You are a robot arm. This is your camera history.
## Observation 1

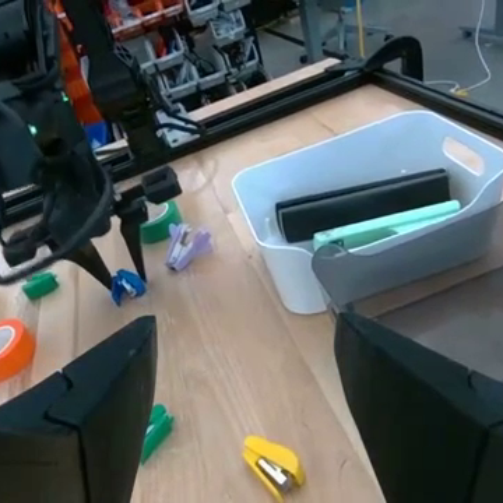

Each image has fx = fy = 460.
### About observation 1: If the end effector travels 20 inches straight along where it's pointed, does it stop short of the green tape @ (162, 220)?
nope

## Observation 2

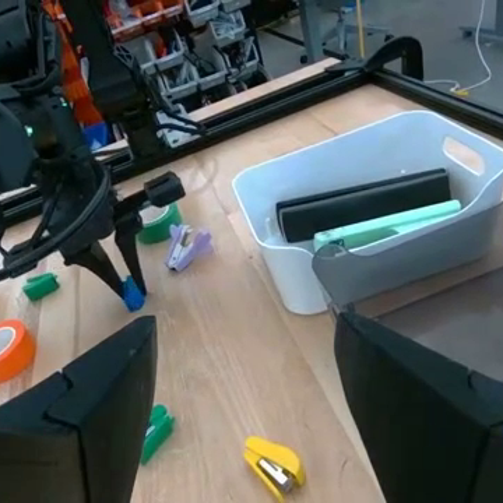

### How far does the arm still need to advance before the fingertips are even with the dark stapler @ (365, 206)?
Counting only the direction the gripper points, the dark stapler @ (365, 206) is ahead of the jaw tips by 11.5 inches.

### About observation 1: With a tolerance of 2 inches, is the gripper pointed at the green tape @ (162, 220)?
nope

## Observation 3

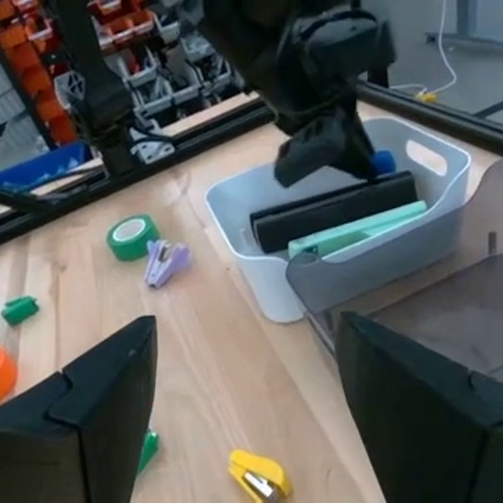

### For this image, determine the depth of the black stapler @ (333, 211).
The black stapler @ (333, 211) is at a depth of 15.9 inches.

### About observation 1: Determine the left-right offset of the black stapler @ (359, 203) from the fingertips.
The side-to-side move that centers the gripper on the black stapler @ (359, 203) is 5.0 inches right.

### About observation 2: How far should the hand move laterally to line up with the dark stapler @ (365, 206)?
To line the gripper up with the dark stapler @ (365, 206), it needs to move 5.2 inches right.

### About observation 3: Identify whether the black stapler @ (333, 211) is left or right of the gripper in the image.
Aligning the TCP with the black stapler @ (333, 211) requires a shift to the right.

